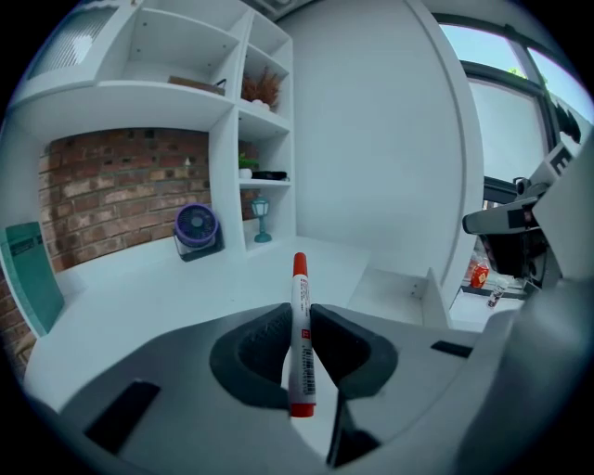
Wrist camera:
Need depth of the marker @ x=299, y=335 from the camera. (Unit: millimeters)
93
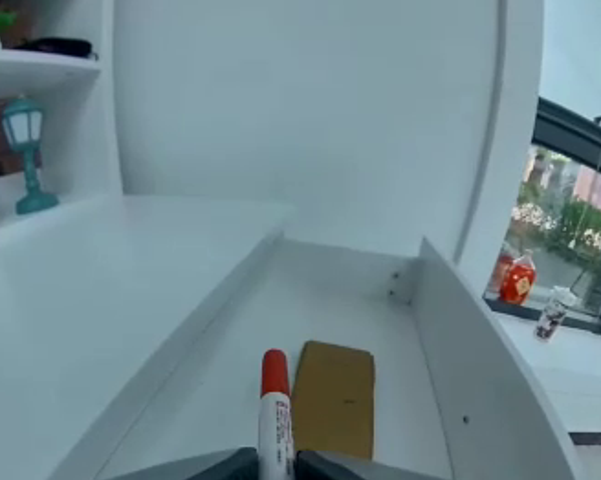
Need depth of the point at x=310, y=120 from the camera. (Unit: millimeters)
573
